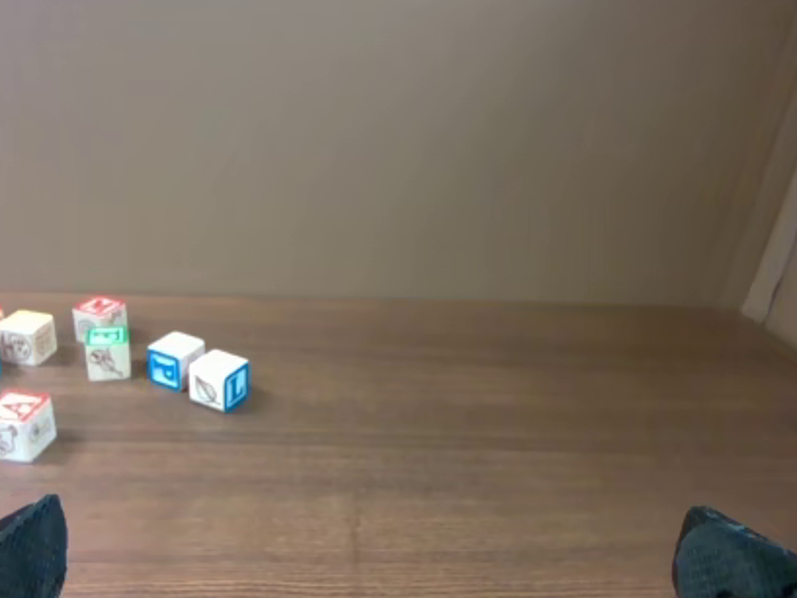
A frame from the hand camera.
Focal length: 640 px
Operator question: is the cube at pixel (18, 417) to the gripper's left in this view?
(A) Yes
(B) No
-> A
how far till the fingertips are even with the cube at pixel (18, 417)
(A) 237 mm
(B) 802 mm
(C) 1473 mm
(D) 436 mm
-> A
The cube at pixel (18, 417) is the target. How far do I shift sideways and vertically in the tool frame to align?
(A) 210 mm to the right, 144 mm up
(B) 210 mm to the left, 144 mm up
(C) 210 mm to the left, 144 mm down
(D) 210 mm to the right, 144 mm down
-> C
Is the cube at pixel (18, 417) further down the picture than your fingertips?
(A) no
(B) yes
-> A
